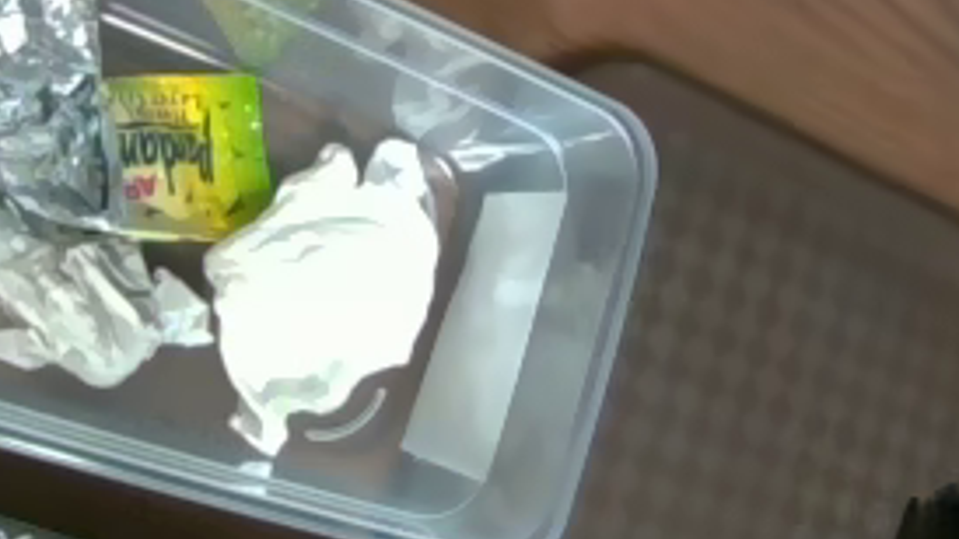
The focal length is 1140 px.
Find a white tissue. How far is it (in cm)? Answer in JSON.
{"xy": [320, 274], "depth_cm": 35.2}
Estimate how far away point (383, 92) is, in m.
0.36
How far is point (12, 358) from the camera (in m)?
0.33
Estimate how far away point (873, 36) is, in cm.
48.9
